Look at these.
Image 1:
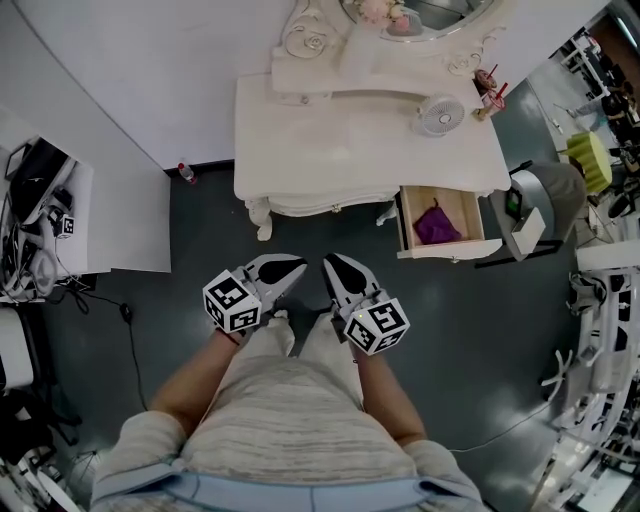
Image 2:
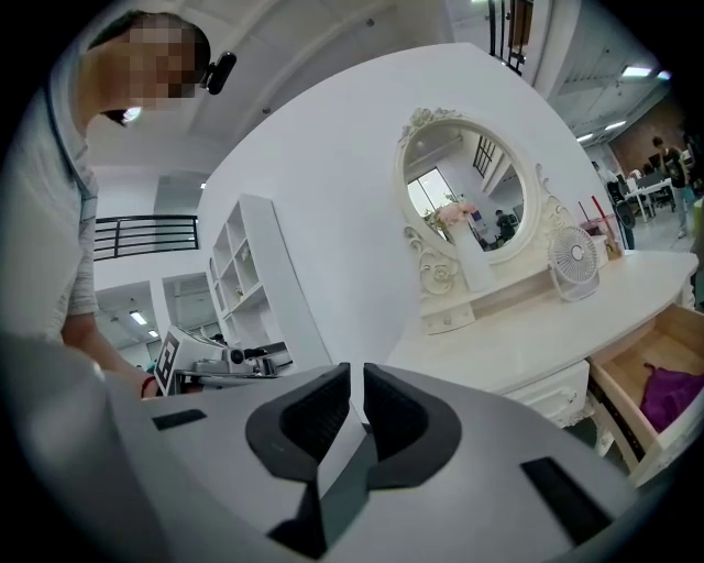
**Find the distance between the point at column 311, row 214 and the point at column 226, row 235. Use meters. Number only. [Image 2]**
0.860

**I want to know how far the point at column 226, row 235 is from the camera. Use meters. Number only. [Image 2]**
1.170

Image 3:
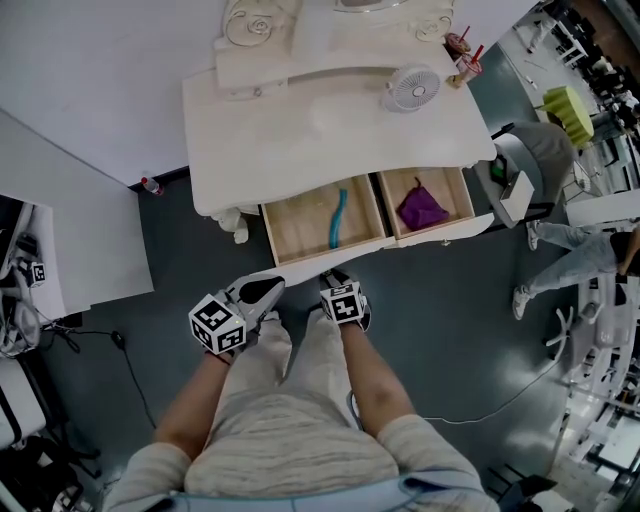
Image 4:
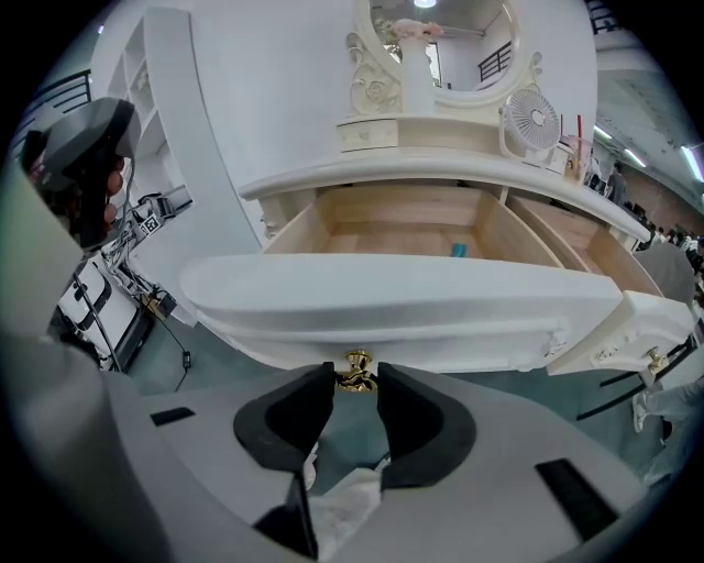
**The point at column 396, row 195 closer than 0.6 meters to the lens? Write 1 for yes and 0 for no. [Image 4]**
1

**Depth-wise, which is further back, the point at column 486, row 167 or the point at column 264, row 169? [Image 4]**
point at column 264, row 169

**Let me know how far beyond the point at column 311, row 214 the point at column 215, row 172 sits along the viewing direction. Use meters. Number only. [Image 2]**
0.832

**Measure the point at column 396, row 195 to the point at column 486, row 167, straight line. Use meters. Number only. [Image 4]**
0.159

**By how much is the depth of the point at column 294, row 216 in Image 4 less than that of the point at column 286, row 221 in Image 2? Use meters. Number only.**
0.721

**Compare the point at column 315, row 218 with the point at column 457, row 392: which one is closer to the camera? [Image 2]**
point at column 457, row 392

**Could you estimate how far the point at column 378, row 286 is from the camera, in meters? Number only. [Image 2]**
0.784

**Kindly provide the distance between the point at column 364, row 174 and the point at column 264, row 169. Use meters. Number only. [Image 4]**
0.718

